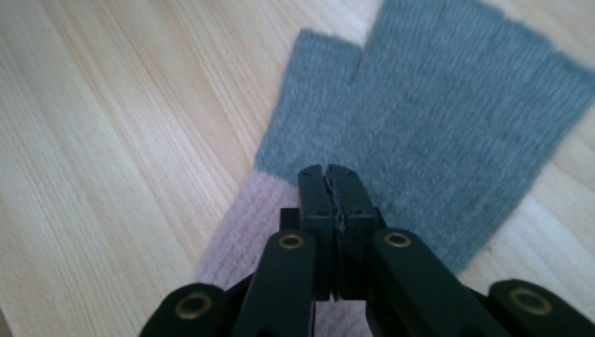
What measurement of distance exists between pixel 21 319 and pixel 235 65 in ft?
0.47

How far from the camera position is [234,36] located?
14.1cm

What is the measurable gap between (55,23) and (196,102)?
8.6 centimetres

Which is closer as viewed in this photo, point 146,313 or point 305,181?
point 305,181

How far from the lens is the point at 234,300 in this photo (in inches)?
2.42

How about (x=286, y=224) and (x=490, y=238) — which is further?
(x=490, y=238)

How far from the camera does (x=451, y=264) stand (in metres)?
0.10

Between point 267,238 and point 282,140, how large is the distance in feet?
0.12

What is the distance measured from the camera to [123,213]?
13.3 centimetres

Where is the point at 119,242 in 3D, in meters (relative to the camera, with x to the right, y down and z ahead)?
(-0.077, 0.032, 0.132)

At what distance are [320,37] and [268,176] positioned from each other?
0.216 ft

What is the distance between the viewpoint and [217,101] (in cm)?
13.7

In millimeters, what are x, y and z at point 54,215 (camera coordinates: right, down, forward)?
(-108, 21, 136)

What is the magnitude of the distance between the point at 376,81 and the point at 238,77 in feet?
0.20

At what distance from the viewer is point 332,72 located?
0.12 meters

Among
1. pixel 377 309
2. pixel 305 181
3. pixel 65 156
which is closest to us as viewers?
pixel 377 309

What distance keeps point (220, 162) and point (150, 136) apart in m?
0.04

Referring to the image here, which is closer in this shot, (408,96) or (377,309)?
(377,309)

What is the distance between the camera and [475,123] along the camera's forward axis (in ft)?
0.35

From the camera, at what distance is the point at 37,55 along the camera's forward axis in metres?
0.15

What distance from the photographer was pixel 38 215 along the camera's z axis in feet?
0.45

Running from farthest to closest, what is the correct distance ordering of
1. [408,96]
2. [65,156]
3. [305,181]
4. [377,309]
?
[65,156] > [408,96] > [305,181] > [377,309]

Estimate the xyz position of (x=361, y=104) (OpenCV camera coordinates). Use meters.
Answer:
(0.024, -0.024, 0.115)
